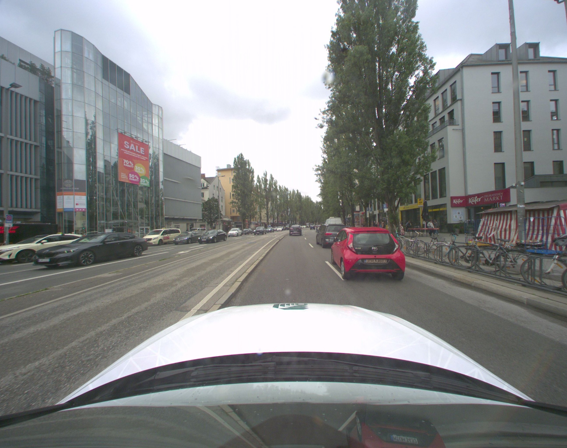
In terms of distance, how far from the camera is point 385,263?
215 inches

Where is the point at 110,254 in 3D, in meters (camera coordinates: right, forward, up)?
(-9.23, 11.08, -1.62)

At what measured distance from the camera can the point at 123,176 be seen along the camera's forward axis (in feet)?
99.2

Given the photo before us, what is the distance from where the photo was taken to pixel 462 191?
79.8 ft

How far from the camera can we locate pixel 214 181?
73.2 meters

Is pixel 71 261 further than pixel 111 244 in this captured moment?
No

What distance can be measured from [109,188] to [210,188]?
41.9 m

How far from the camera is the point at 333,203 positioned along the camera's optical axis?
43.9 metres

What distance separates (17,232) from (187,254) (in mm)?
22975

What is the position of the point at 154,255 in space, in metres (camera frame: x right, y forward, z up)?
(-8.04, 12.79, -1.96)

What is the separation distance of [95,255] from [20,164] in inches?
1052

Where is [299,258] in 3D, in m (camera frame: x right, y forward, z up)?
(0.55, 9.65, -1.61)

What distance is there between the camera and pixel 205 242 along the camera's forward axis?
22.7 m

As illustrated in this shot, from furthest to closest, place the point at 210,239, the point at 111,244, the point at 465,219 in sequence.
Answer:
the point at 465,219 > the point at 210,239 > the point at 111,244

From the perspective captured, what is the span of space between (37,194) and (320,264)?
36556 millimetres

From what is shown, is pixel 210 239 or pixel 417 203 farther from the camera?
pixel 417 203

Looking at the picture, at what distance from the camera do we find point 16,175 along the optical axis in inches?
941

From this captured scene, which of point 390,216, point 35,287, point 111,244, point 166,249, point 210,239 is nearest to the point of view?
point 35,287

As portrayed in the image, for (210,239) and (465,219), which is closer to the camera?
(210,239)

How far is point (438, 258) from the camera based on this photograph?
862cm

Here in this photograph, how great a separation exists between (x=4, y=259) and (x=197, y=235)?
47.3 feet

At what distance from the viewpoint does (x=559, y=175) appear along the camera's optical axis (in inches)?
789

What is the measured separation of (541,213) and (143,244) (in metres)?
20.9
